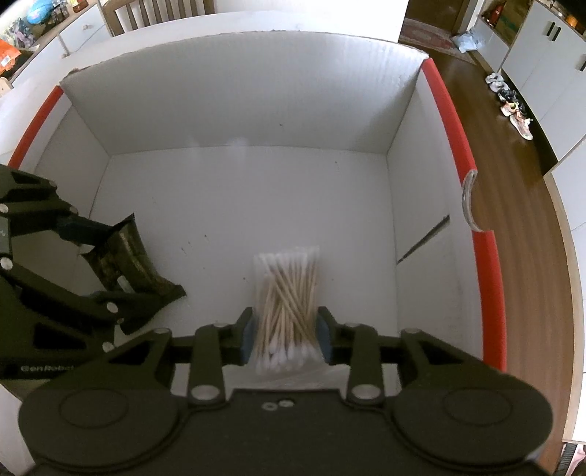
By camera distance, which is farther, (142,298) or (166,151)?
(166,151)

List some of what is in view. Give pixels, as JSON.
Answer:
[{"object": "white box", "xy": [234, 110]}]

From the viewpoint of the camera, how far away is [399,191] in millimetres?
177

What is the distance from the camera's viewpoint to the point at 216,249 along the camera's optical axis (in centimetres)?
18.1

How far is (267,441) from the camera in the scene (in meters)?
0.043

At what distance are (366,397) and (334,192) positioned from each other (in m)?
0.160

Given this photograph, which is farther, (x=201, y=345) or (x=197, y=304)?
(x=197, y=304)

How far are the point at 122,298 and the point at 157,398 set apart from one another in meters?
0.106

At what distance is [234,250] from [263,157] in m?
0.079

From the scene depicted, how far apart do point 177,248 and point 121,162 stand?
114mm

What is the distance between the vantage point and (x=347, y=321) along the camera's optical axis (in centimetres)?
16.3

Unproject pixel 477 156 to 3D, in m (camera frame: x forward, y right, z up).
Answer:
(0.210, 0.178, 0.097)

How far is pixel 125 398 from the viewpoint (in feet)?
0.157

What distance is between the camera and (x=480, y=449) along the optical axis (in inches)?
1.28

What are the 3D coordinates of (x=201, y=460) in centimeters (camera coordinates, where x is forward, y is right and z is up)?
(3.6, -1.7, -3.7)

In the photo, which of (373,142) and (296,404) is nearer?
(296,404)

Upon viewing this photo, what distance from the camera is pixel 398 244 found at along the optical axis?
0.177 metres

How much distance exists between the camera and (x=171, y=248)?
0.182m
